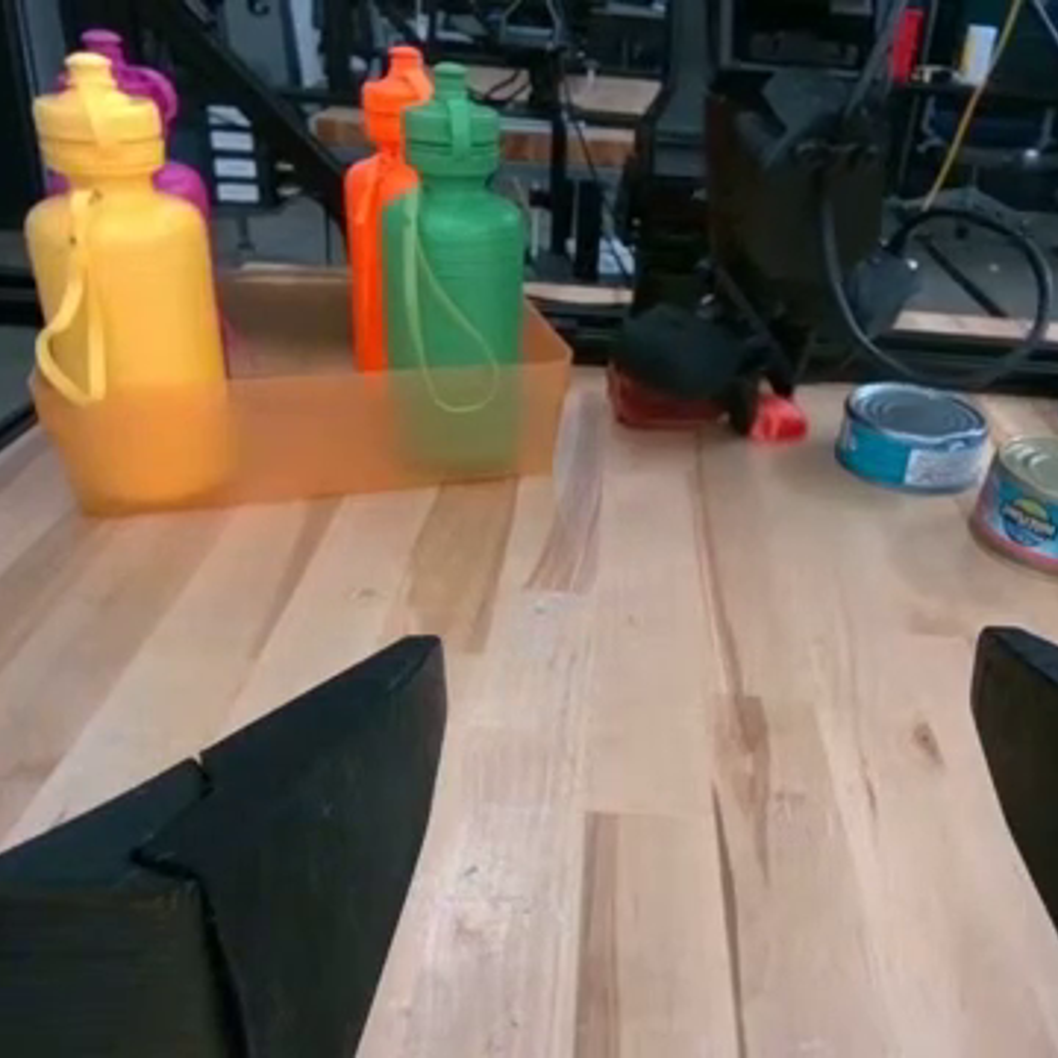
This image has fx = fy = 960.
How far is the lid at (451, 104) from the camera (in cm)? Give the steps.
Real size ~ 5.5 cm
Opposite edges: (451, 63), (451, 174)
Size in pixels = 174 - 63 = 111 px
Distance = focal length * real size / size in pixels = 960 * 5.5 / 111 = 47.6 cm
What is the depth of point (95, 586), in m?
0.407
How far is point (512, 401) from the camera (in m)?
0.493
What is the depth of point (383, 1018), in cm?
25.3
